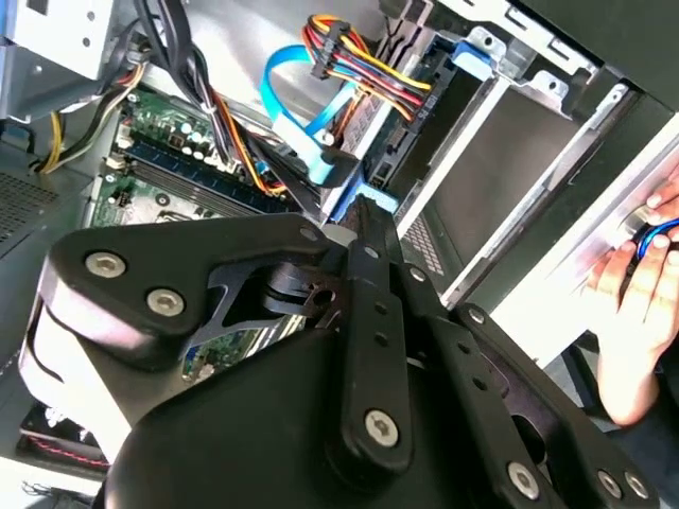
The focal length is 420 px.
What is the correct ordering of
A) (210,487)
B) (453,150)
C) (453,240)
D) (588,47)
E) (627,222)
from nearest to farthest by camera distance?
1. (210,487)
2. (588,47)
3. (453,150)
4. (453,240)
5. (627,222)

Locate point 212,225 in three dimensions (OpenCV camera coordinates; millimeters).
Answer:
(-29, -6, 96)

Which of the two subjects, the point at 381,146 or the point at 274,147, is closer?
the point at 381,146

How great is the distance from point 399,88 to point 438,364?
13.0 cm

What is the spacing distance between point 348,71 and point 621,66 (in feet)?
0.355

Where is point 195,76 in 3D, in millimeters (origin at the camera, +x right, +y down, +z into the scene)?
(-85, -104, 248)

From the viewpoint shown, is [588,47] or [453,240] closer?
[588,47]

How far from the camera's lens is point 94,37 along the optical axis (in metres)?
0.161

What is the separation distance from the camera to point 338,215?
0.222 m

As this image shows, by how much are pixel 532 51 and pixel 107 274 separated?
184 mm

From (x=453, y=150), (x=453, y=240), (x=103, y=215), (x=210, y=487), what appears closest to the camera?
(x=210, y=487)

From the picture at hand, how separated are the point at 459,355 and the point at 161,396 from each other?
2.33 inches

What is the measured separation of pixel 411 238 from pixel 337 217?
10.4 cm

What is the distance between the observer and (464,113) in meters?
0.192

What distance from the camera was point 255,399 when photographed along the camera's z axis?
6.7cm

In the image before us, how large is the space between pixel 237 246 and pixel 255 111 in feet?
0.881

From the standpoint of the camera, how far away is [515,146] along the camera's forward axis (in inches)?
10.22

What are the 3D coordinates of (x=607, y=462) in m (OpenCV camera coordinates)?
(0.055, 0.043, 0.085)

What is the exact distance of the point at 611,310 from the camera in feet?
1.310

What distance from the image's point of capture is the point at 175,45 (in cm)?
20.7

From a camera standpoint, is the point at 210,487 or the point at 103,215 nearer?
the point at 210,487

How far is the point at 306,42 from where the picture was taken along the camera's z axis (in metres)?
0.185

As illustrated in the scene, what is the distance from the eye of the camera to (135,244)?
0.260ft
